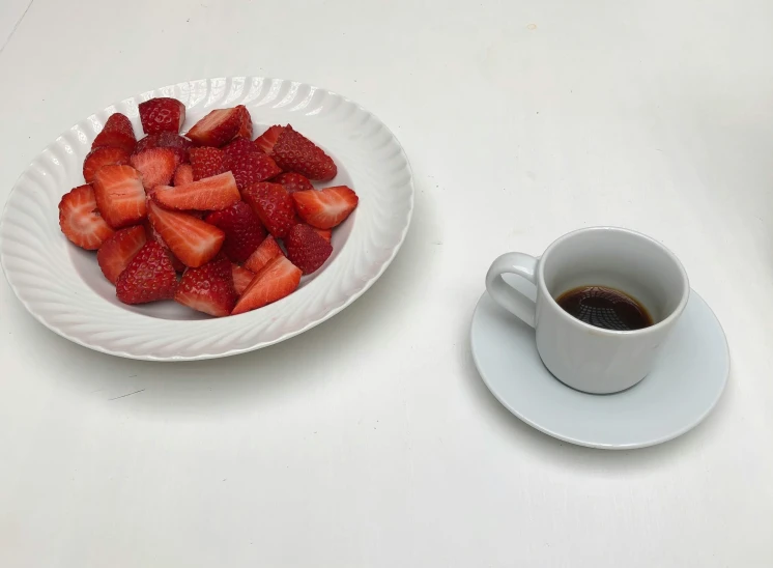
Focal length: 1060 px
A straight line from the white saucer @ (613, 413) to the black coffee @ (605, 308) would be 4.9 cm long.
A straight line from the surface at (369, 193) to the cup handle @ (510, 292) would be 11.9 cm long.
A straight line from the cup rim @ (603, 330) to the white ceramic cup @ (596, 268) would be 5.3 cm long.
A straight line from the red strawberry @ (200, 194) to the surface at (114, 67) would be 23.1 cm long.
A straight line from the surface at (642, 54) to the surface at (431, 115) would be 15.3 cm long.
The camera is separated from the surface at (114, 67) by 72.4 cm.
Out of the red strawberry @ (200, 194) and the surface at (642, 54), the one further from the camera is the surface at (642, 54).
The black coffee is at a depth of 47.5 cm.
